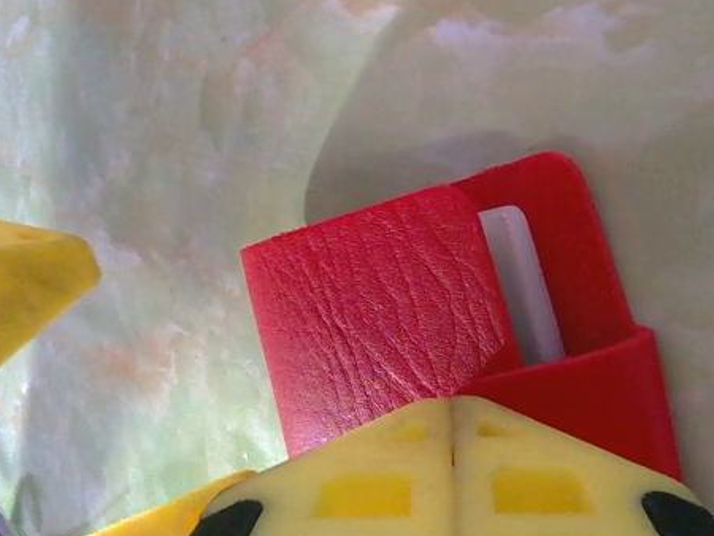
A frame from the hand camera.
| cover pixel | (373,311) |
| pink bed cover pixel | Not in frame. |
